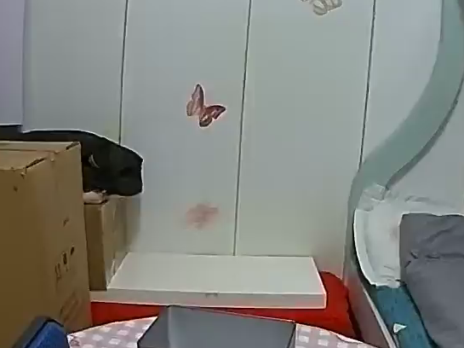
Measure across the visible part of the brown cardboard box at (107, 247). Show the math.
True size ≈ 24.7 cm
Endpoints: (107, 195), (107, 282)
Size in pixels = 282 - 195 = 87 px
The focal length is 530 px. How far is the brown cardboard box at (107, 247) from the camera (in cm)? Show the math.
Depth = focal length × true size / size in pixels = 530 × 24.7 / 87 = 150.5 cm
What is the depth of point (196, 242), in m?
1.741
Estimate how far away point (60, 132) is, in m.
1.535
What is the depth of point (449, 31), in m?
1.621
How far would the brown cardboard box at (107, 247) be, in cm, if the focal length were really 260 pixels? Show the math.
Depth = focal length × true size / size in pixels = 260 × 24.7 / 87 = 73.8 cm
